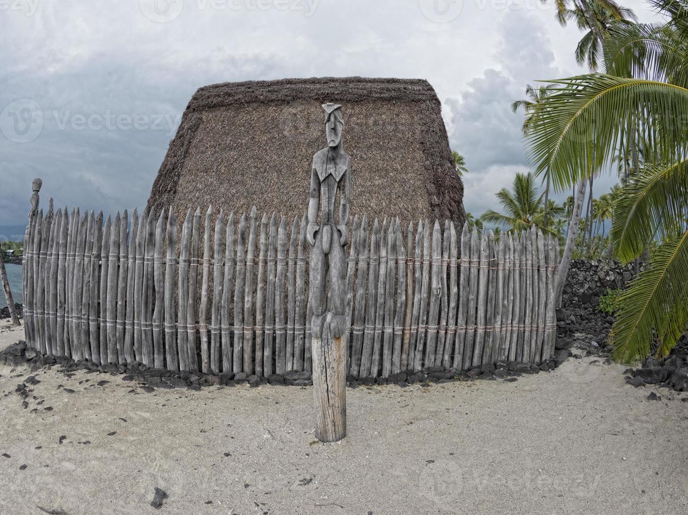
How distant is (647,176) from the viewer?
21.0 ft

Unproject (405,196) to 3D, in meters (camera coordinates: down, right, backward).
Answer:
(-0.97, 0.97, -7.57)

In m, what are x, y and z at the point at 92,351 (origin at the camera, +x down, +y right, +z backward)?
(1.28, -3.43, -6.46)

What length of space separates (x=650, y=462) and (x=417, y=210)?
436 cm

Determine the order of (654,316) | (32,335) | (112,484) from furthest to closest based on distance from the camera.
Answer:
1. (32,335)
2. (654,316)
3. (112,484)

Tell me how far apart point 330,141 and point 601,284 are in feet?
27.0

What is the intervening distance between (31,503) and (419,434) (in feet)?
11.2

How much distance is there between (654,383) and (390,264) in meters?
3.47

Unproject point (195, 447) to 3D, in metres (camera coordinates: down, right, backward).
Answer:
(1.79, -1.40, -4.48)

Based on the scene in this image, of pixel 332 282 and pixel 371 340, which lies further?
pixel 371 340

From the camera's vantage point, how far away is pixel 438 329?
20.9 ft

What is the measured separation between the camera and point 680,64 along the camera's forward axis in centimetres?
603

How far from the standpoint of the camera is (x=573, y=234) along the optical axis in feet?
31.8

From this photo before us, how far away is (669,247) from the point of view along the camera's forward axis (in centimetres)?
560

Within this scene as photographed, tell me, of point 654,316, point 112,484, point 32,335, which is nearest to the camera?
point 112,484

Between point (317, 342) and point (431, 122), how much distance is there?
5397mm

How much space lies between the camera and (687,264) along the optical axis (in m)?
5.40

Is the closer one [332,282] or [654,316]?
[332,282]

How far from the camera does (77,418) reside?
5.05 meters

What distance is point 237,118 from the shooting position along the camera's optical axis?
28.5ft

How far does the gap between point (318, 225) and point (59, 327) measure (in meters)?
4.45

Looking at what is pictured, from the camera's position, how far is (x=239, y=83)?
30.0 feet

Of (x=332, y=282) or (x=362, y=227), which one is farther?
(x=362, y=227)
